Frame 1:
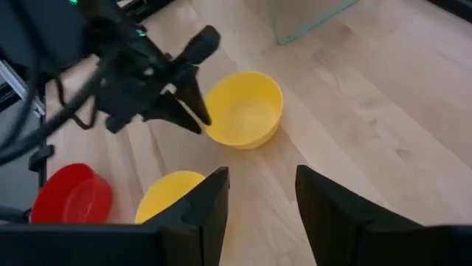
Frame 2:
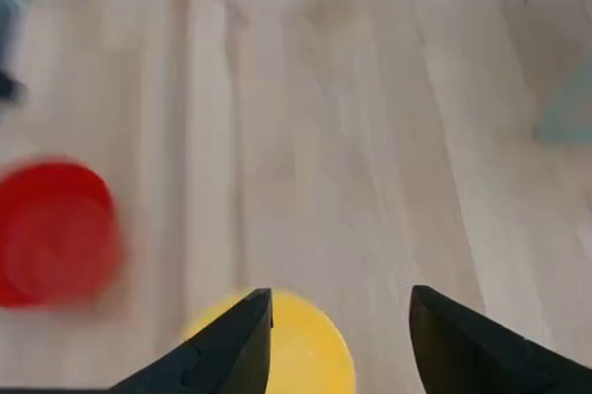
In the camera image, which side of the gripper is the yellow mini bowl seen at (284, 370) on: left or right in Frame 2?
left

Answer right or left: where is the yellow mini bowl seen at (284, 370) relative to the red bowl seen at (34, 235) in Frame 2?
right

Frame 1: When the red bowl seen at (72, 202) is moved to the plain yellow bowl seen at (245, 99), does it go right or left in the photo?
right

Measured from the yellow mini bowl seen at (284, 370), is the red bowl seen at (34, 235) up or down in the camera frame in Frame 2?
up

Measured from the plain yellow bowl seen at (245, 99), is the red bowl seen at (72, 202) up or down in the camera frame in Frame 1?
down

